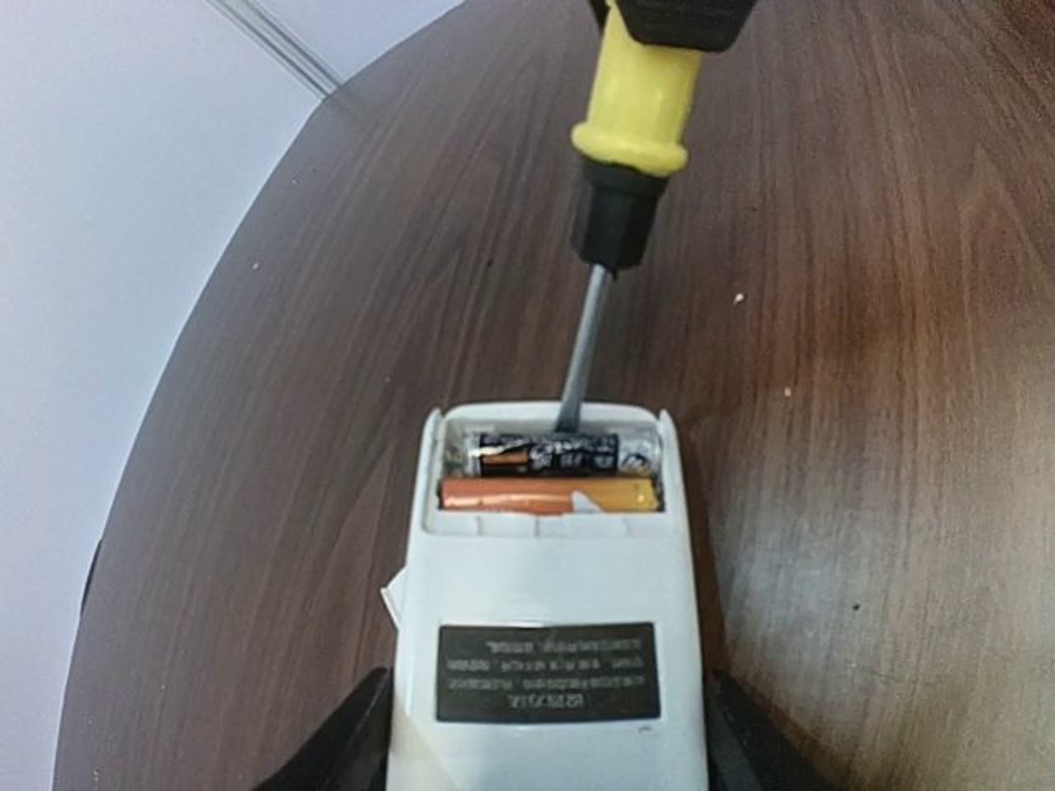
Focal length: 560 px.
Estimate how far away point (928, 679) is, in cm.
7.4
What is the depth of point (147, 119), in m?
0.457
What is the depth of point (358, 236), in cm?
29.1
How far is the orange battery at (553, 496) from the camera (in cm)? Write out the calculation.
Real span ≈ 4.3 cm
Endpoints: (440, 496), (656, 496)
Apparent span = 656 − 440 = 216 px
Depth = focal length × real span / apparent span = 560 × 4.3 / 216 = 11.1 cm
